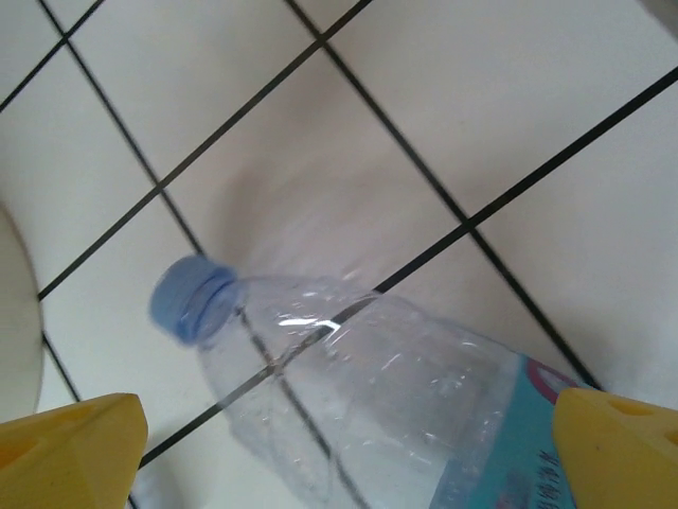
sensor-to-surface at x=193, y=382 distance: 7.5 inches
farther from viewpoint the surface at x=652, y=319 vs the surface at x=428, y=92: the surface at x=428, y=92
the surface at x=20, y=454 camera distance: 2.7 inches
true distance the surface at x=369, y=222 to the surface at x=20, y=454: 5.1 inches
